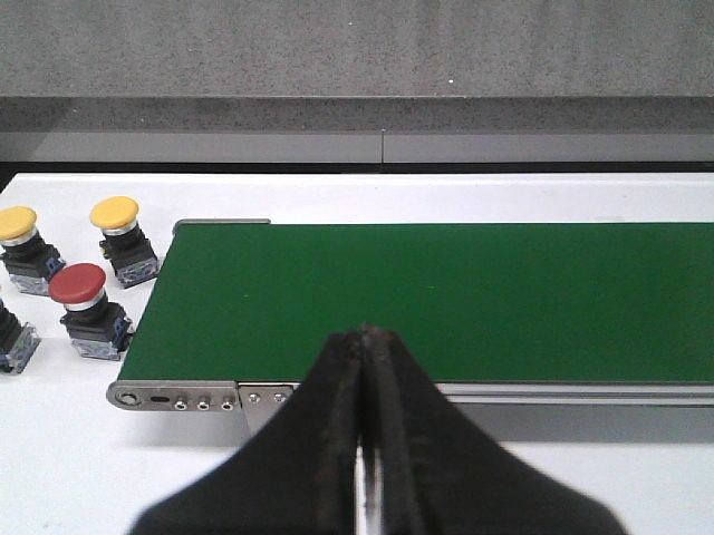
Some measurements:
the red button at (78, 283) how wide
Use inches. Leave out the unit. 1.5
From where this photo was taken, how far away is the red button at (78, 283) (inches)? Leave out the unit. 15.4
